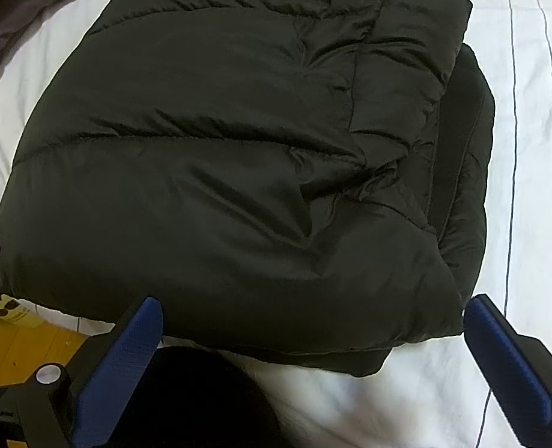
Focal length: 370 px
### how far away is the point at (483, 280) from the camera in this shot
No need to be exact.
The point at (483, 280) sits about 156 mm away.

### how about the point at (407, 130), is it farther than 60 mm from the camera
yes

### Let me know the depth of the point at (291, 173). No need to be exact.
Estimated at 101 mm.

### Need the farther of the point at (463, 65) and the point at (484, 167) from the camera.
The point at (463, 65), I'd say.

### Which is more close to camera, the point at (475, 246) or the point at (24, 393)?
The point at (24, 393), by the look of it.

